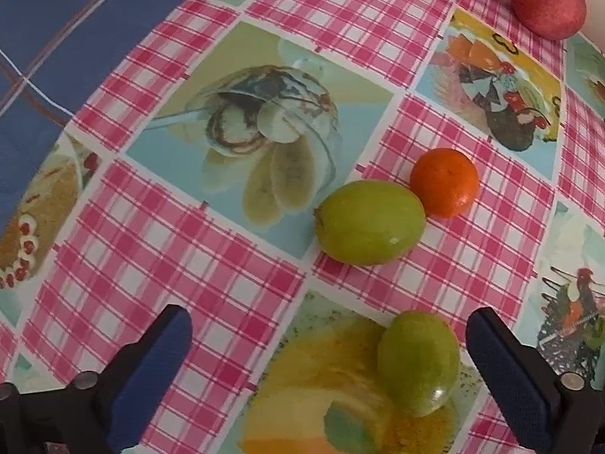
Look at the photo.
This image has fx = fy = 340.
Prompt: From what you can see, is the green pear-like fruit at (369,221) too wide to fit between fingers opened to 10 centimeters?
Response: No.

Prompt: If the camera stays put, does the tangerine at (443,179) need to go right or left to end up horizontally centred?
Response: left

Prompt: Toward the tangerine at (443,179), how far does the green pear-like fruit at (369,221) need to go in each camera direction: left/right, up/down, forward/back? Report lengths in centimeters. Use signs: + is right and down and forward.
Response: 3.8, -1.9, 1.8

